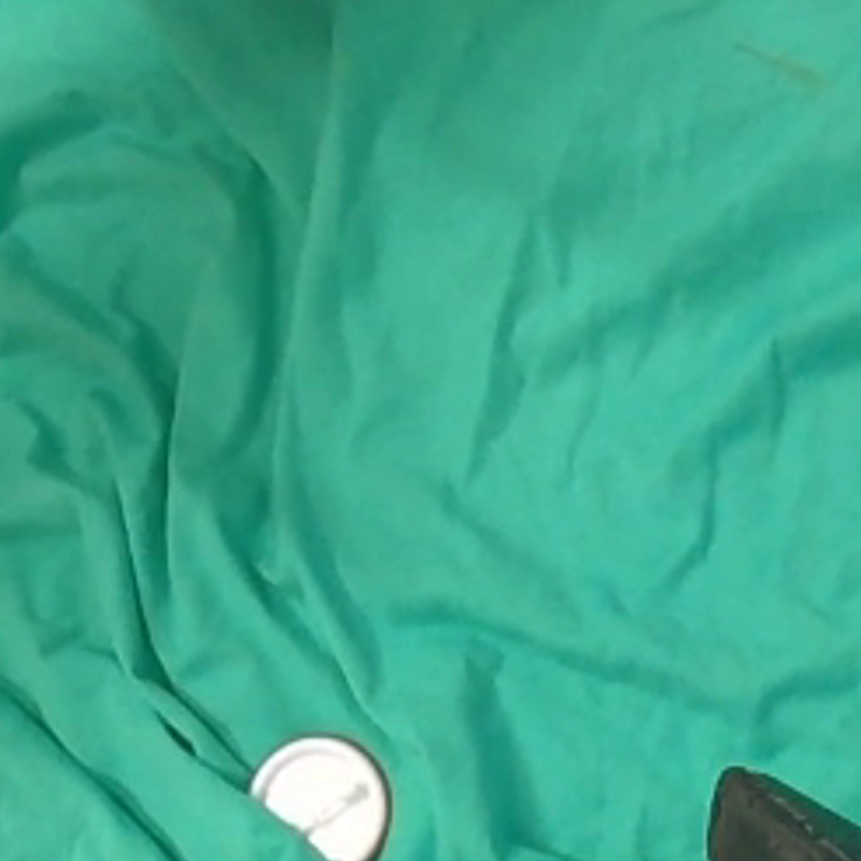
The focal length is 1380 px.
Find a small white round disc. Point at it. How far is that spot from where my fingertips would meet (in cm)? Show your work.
Where the fingertips would meet: at (310, 804), depth ≈ 14.9 cm
Small white round disc: at (320, 782), depth ≈ 39.8 cm
Ahead = object depth − fingertip depth = 39.8 − 14.9 = 24.9 cm
Right of the fingertips ≈ -0.6 cm
Down from the fingertips ≈ 2.5 cm
Distance = √(ahead² + right² + down²) = √(24.9² + (-0.6)² + 2.5²) = 25.0 cm
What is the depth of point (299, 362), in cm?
41.4
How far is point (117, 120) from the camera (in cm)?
45.6
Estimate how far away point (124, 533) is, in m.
0.43
